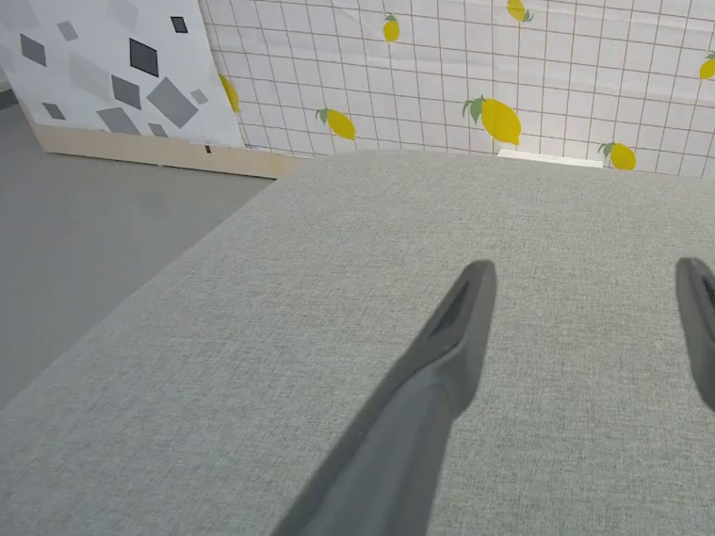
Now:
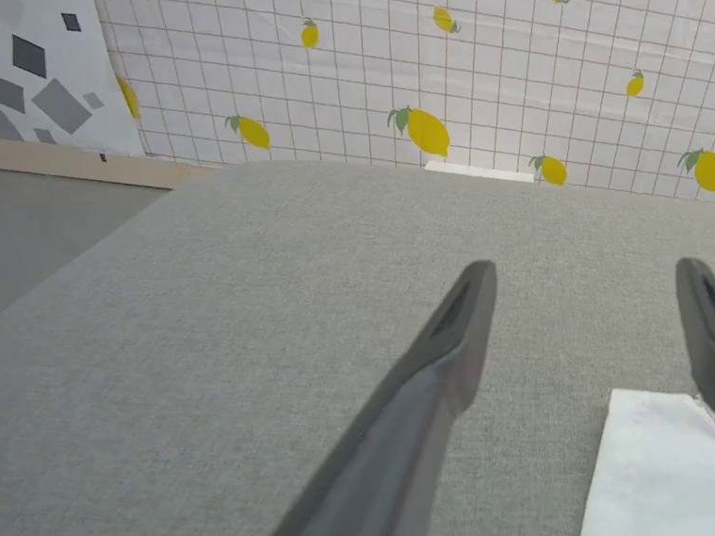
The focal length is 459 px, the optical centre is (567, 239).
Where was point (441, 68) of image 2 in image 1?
[513, 57]
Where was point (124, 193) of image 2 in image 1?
[226, 182]
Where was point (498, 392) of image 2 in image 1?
[597, 373]
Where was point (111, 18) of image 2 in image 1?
[214, 20]
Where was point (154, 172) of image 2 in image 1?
[253, 163]
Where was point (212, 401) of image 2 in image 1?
[338, 371]
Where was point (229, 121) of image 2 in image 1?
[318, 113]
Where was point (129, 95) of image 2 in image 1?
[230, 91]
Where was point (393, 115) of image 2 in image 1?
[468, 105]
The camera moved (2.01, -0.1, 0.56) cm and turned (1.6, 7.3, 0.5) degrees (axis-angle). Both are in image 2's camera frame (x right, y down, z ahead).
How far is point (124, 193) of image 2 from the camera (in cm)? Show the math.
In image 1: (226, 182)
Lens distortion: too large to triangulate
Estimated depth ~ 94.3 cm
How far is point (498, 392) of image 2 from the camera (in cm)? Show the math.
In image 1: (597, 373)
Lens distortion: small
With the camera's turn undone = (597, 373) rotated by (-1.6, -7.3, -0.5) degrees = (540, 387)
Shift in x = 540 - 498 = 42 px
Pixels from centre = 540 - 567 = -27 px
Depth = (focal length * move right - pixels from centre * move ahead) / shift = (459 * 2.01 - (-27) * 0.56) / 42 = (922.59 - (-15.12)) / 42 = 937.71 / 42 = 22.3 cm
